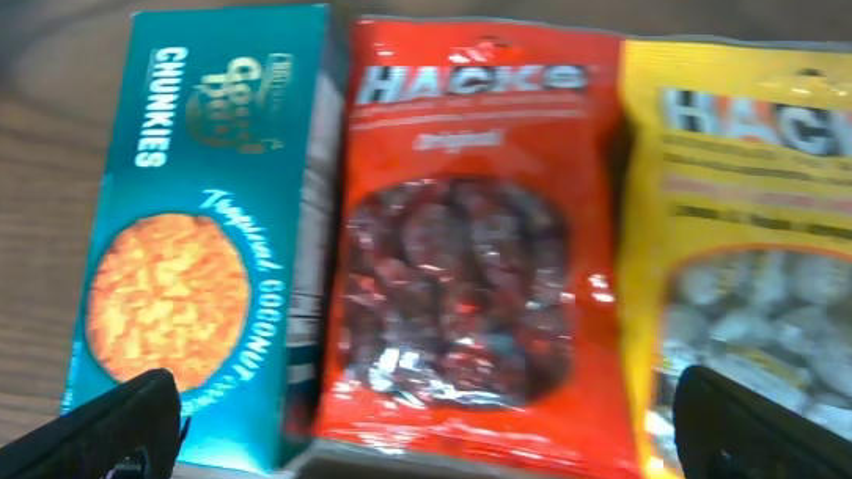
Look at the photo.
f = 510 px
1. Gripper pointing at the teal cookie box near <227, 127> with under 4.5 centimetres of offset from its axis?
No.
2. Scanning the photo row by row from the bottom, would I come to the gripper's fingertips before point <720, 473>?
No.
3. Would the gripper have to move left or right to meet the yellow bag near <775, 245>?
Right.
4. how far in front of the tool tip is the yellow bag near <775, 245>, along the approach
6.6 centimetres.
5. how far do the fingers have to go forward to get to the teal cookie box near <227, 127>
10.6 centimetres.
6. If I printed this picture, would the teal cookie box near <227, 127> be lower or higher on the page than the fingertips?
Higher.
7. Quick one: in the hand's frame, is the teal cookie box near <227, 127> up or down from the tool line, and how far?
Up by 2.6 centimetres.
